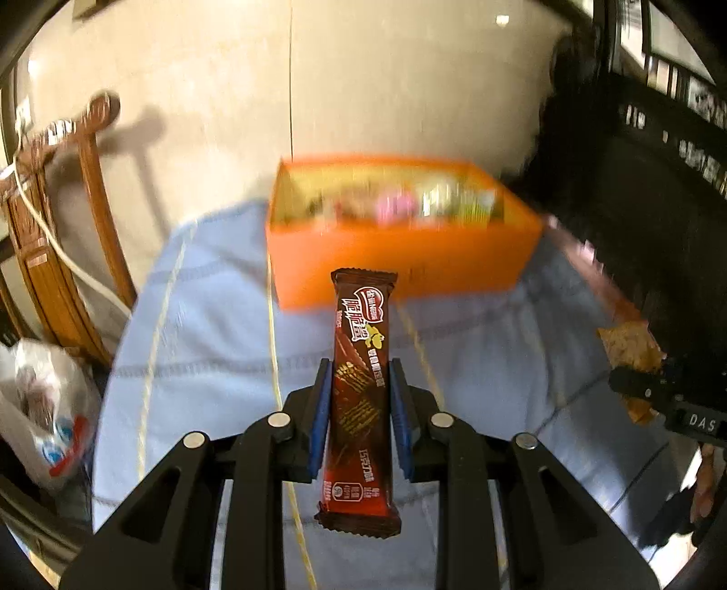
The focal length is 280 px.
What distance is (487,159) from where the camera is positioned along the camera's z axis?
49.4 cm

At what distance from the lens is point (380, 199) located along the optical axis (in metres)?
0.34

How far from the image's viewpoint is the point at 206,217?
45.7 centimetres

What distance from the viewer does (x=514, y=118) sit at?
0.42m

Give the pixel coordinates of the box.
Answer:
(400, 268)

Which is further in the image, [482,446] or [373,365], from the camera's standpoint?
[373,365]

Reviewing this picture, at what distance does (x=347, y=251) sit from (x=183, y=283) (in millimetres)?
250

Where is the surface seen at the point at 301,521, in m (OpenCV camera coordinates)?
(-0.048, 0.182, 0.173)

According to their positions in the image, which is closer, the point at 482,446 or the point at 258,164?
the point at 482,446

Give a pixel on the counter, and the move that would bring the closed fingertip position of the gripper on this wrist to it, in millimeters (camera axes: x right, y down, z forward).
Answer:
(204, 327), offset (-185, -2, 166)

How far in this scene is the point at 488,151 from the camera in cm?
48.1

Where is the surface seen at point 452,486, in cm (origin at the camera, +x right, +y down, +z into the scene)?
(2.1, 4.2, 5.0)

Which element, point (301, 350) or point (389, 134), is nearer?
point (301, 350)

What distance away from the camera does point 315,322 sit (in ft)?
1.04

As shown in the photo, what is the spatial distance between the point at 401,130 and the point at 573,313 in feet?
1.40

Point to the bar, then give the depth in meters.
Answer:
(361, 395), 0.105 meters

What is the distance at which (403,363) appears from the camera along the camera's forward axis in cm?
28.5

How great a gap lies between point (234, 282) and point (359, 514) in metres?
0.34

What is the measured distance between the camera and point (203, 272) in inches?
14.14

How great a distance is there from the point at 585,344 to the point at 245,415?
0.44m
